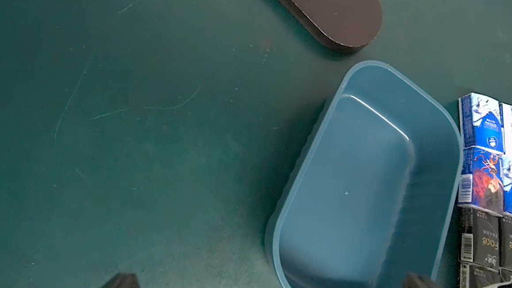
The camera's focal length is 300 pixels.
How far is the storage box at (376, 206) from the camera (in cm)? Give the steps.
Actual size ≈ 17.3 cm
Endpoints: (295, 167), (445, 239)
Size in the image = √((445 - 295)² + (239 - 167)²) = 166 px
Depth = focal length · actual size / size in the image = 300 · 17.3 / 166 = 31.3 cm
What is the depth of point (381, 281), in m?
0.327
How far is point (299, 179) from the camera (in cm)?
27.7
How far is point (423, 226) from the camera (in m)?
0.327
